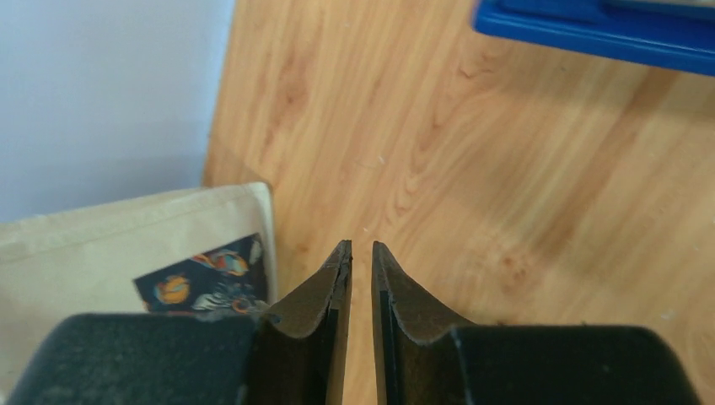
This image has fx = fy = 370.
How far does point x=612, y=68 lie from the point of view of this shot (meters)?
roughly 0.194 meters
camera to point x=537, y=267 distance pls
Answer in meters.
roughly 0.230 meters
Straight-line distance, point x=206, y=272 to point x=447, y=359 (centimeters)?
roughly 35.7 centimeters
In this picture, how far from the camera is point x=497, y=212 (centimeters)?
roughly 24.4 centimeters
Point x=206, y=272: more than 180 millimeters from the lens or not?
yep
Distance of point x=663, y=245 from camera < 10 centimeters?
nope
